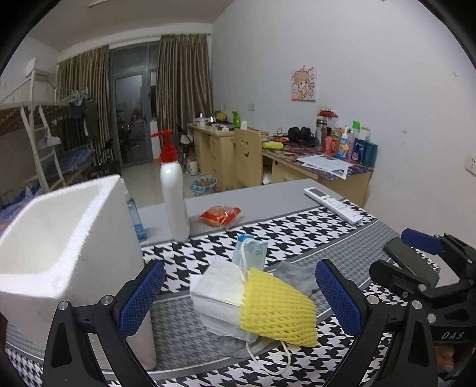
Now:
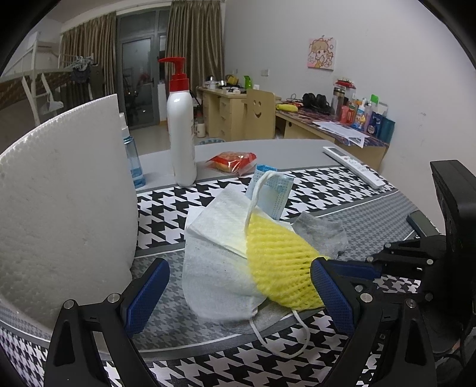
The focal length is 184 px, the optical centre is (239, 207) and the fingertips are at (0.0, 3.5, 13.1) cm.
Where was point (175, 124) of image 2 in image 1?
[168, 193]
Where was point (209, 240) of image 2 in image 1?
[210, 298]
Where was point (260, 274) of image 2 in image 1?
[251, 316]
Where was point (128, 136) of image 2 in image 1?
[129, 199]
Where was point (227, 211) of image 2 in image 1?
[221, 274]
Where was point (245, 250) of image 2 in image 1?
[237, 300]
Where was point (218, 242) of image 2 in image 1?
[216, 298]
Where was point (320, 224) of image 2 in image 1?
[296, 269]
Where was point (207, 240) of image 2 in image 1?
[208, 298]
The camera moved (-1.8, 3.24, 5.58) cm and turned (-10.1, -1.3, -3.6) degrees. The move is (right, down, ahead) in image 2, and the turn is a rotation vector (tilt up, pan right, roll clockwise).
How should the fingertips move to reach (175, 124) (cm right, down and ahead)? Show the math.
Match in image 1: (168, 193)
Lens distortion: too large to triangulate
Depth: about 21.7 cm
Right of the camera: about -8.6 cm
Down from the camera: about -11.1 cm
From the fingertips = (right, down, depth) - fingertips = (-8.6, -11.1, 21.7) - (0.0, 3.5, 13.1) = (-8.6, -14.6, 8.6) cm
Between the fingers? no
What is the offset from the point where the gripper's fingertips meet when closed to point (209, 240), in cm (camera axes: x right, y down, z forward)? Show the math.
Match in image 1: (210, 298)
Lens distortion: too large to triangulate
Depth: about 12.7 cm
Right of the camera = (x - centre x) * depth / focal length = (209 - 239) * 12.7 / 184 = -2.1 cm
Down from the camera = (y - centre y) * depth / focal length = (240 - 207) * 12.7 / 184 = 2.3 cm
From the fingertips = (right, down, depth) - fingertips = (-2.1, 2.3, 12.7) - (0.0, 3.5, 13.1) = (-2.1, -1.2, -0.4) cm
Between the fingers? maybe
